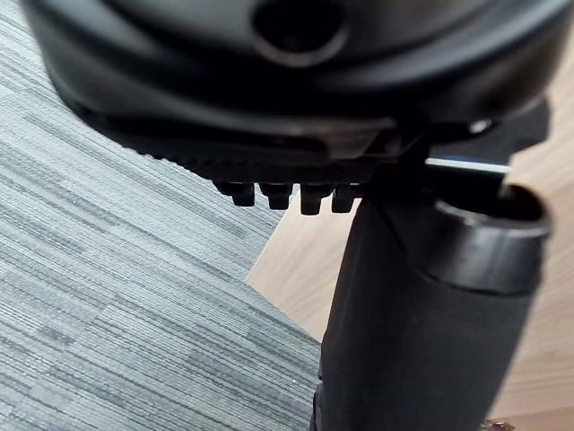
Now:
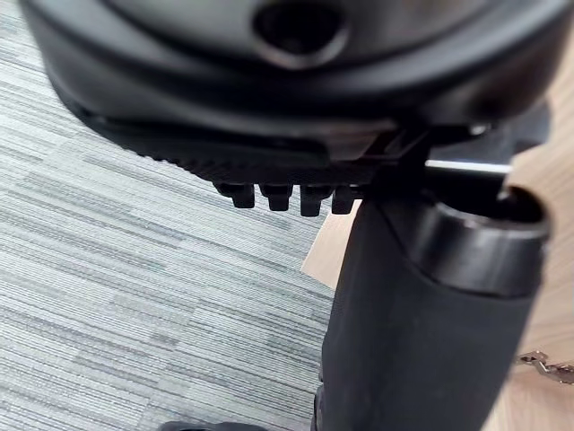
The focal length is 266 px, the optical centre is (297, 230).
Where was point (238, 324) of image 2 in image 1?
[156, 332]
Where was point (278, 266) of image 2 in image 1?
[222, 274]
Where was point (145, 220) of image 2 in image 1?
[75, 195]
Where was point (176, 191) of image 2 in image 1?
[123, 172]
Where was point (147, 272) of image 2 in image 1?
[58, 252]
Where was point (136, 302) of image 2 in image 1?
[33, 284]
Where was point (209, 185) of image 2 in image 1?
[164, 174]
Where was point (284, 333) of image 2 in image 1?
[211, 351]
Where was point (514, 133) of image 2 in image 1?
on the gripper
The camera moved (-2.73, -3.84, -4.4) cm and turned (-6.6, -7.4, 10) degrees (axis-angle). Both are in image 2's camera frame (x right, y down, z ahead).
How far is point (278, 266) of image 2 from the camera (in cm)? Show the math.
Match in image 1: (222, 274)
Lens distortion: small
With the camera's turn undone = (222, 274) rotated by (6.6, 7.4, -10) degrees = (264, 251)
Shift in y = 251 − 266 = -15 px
Pixels from centre = 251 − 230 = 21 px
Depth = (focal length × move down − pixels from centre × move ahead) ÷ shift = (266 × (-3.84) − 21 × (-4.4)) ÷ (-15) = (-1021.44 − (-92.4)) ÷ (-15) = -929.04 ÷ (-15) = 61.9 cm
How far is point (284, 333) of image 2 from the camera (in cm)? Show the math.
Match in image 1: (211, 351)
Lens distortion: small
With the camera's turn undone = (211, 351) rotated by (6.6, 7.4, -10) degrees = (268, 322)
Shift in x = 268 − 284 = -16 px
Pixels from centre = 268 − 297 = -29 px
Depth = (focal length × move right − pixels from centre × move ahead) ÷ shift = (266 × (-2.73) − (-29) × (-4.4)) ÷ (-16) = (-726.18 − 127.6) ÷ (-16) = -853.78 ÷ (-16) = 53.4 cm
